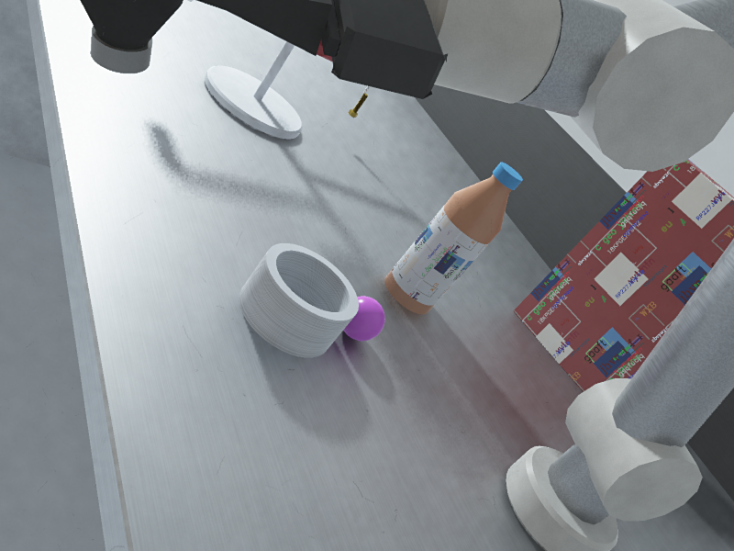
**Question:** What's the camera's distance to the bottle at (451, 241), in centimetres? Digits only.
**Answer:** 74.2

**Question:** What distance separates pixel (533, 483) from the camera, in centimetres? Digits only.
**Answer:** 60.7

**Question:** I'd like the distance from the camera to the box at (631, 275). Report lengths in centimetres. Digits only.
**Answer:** 87.0

